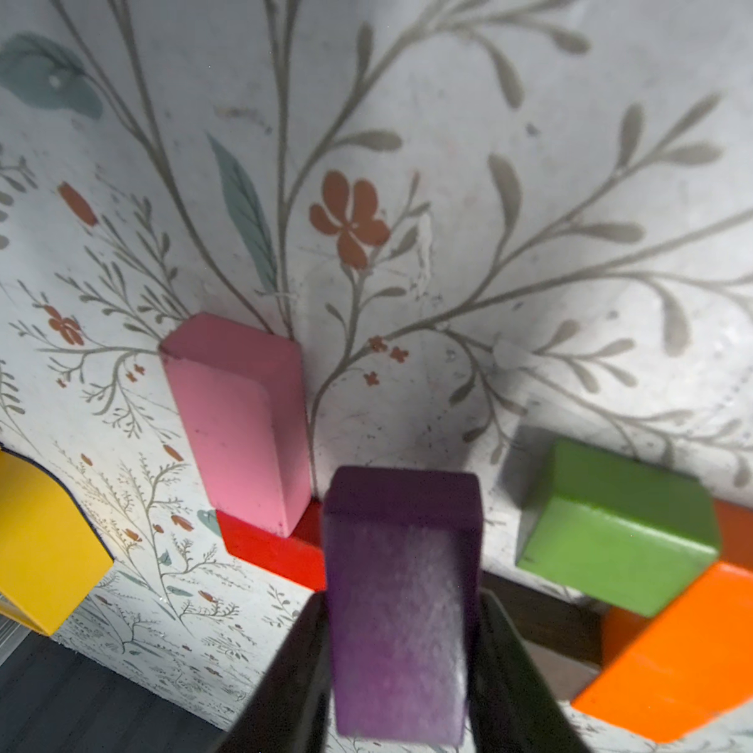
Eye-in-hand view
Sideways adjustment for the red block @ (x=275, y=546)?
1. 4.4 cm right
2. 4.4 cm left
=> 2.
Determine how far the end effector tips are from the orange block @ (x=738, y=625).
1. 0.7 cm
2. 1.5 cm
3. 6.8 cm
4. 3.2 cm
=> 3.
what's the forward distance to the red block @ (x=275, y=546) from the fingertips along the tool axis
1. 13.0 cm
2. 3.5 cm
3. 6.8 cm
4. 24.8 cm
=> 2.
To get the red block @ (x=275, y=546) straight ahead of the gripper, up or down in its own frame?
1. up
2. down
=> 2.
